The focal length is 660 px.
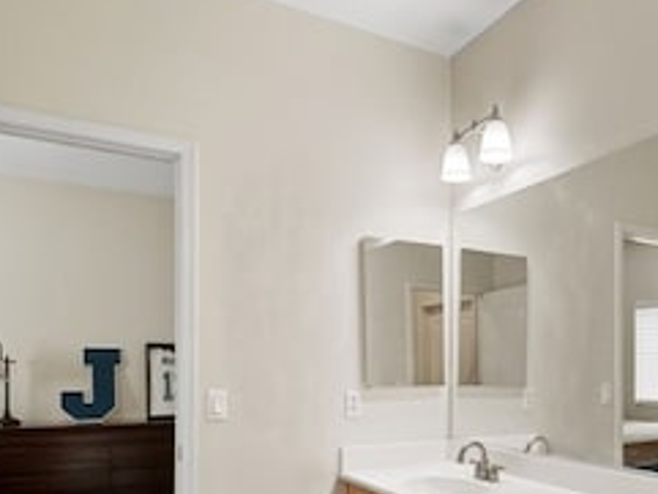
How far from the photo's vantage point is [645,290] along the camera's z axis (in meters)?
1.99

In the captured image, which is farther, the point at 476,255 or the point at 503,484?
the point at 476,255

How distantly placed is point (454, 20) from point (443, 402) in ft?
5.37

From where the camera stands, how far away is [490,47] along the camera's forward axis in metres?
2.97

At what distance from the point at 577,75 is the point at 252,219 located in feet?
4.37

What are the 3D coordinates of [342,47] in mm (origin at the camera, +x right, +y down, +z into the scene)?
(101, -798, 3034)

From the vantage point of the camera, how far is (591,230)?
231 cm

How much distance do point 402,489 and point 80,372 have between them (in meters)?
4.03

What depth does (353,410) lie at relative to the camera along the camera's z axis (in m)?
2.75

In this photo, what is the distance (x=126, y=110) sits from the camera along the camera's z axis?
2665 millimetres

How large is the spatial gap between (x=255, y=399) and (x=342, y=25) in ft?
5.28

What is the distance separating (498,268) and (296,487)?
1.26 m

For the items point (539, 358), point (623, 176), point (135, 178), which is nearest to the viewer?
point (623, 176)

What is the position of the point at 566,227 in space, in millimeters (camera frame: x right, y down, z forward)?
(916, -63, 2457)

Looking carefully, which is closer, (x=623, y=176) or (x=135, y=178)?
(x=623, y=176)

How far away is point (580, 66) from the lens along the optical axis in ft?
7.98

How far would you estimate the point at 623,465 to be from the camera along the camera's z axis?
203cm

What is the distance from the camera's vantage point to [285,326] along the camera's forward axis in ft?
8.89

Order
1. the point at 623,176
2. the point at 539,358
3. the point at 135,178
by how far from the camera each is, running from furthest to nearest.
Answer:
the point at 135,178 > the point at 539,358 > the point at 623,176

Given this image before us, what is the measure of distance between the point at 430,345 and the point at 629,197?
114 centimetres

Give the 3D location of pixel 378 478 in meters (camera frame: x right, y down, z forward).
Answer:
(0.21, 0.94, 2.55)

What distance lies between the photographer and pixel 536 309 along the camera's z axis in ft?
8.62

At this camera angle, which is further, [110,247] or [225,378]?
[110,247]
